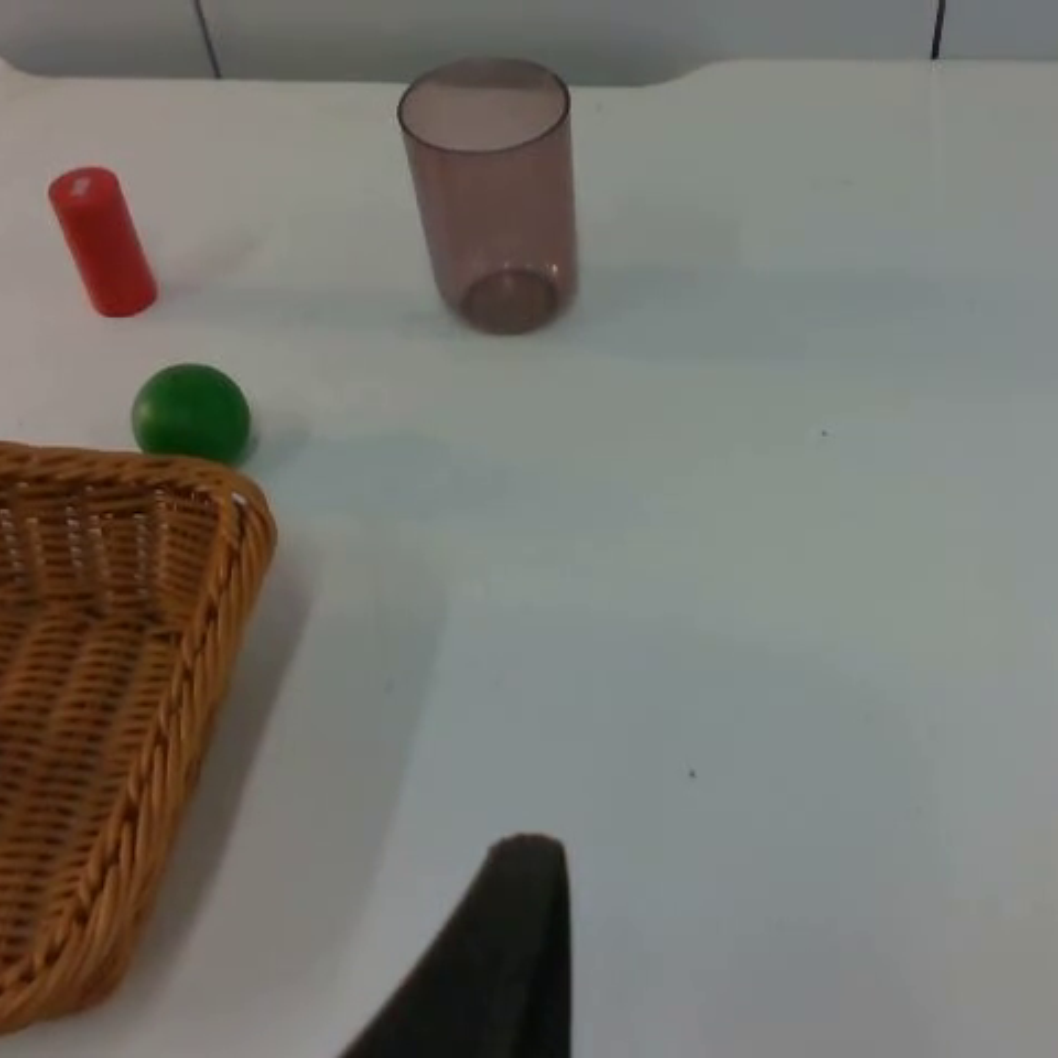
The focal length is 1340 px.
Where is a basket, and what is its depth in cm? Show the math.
Location: (91, 578)
Edges: (99, 455), (99, 999)
Size in pixels = 999 - 455 = 544 px
Physical size: about 17.8 cm
Depth = focal length * physical size / size in pixels = 1340 * 17.8 / 544 = 43.8 cm
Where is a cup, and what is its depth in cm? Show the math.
Location: (483, 122)
Edges: (481, 58), (493, 331)
Size in pixels = sqrt((493 - 481)^2 + (331 - 58)^2) = 273 px
Physical size: about 11.2 cm
Depth = focal length * physical size / size in pixels = 1340 * 11.2 / 273 = 55.0 cm
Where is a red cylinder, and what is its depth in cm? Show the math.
Location: (87, 197)
Edges: (77, 171), (129, 314)
Size in pixels = sqrt((129 - 77)^2 + (314 - 171)^2) = 152 px
Physical size: about 6.6 cm
Depth = focal length * physical size / size in pixels = 1340 * 6.6 / 152 = 58.2 cm
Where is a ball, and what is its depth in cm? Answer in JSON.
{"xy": [190, 408], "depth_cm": 52.6}
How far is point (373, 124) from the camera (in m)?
0.725
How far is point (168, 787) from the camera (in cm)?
38.8
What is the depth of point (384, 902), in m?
0.420
